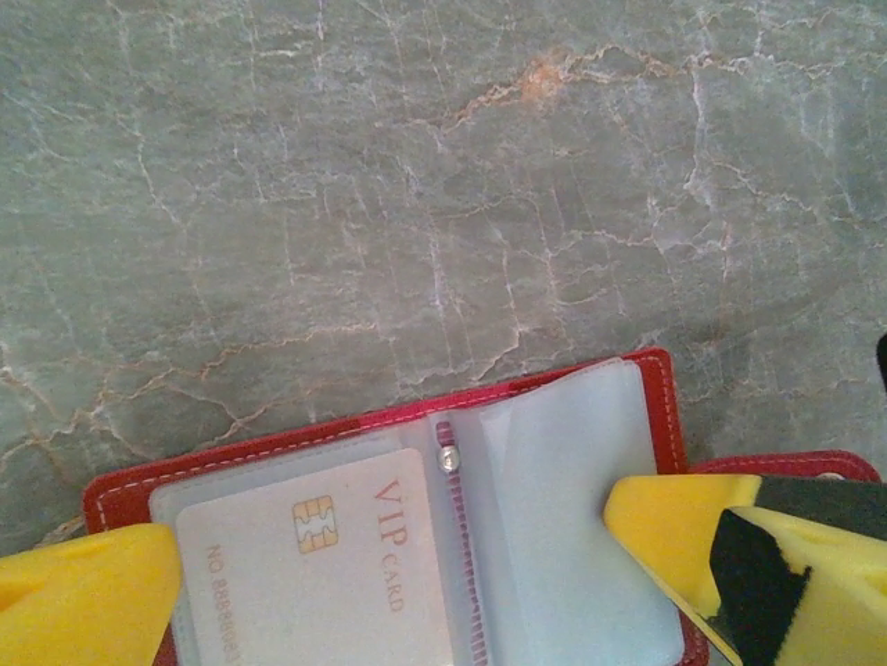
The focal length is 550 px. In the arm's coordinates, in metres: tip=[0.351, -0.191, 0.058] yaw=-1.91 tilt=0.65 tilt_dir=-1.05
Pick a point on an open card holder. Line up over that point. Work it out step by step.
Open card holder: pixel (251, 453)
Going straight down, the gripper lands at: (365, 481)
Offset right in the picture ≈ -0.026 m
Offset up in the picture ≈ 0.009 m
Picture right, in the arm's axes = (cos(yaw), sin(yaw)) = (cos(-1.91), sin(-1.91)) = (-0.333, -0.943)
Picture up, in the arm's axes = (-sin(yaw), cos(yaw)) = (0.943, -0.333)
Move = offset right × picture right + offset up × picture up = -0.026 × (-0.333, -0.943) + 0.009 × (0.943, -0.333) = (0.017, 0.022) m
Target = tip + move = (0.351, -0.191) + (0.017, 0.022) = (0.368, -0.169) m
Length of the move = √(0.017² + 0.022²) = 0.028 m
Lined up before the move (within 0.02 m)? 0.028 ≥ 0.02, so no
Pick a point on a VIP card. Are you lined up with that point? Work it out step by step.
VIP card: pixel (326, 557)
Going straight down, the gripper lands at: (365, 481)
Offset right in the picture ≈ -0.010 m
Offset up in the picture ≈ -0.017 m
Picture right, in the arm's axes = (cos(yaw), sin(yaw)) = (cos(-1.91), sin(-1.91)) = (-0.333, -0.943)
Picture up, in the arm's axes = (-sin(yaw), cos(yaw)) = (0.943, -0.333)
Move = offset right × picture right + offset up × picture up = -0.010 × (-0.333, -0.943) + (-0.017) × (0.943, -0.333) = (-0.013, 0.015) m
Target = tip + move = (0.351, -0.191) + (-0.013, 0.015) = (0.338, -0.176) m
Length of the move = √((-0.013)² + 0.015²) = 0.01985 m
Lined up (within 0.02 m)? 0.01985 < 0.02, so yes
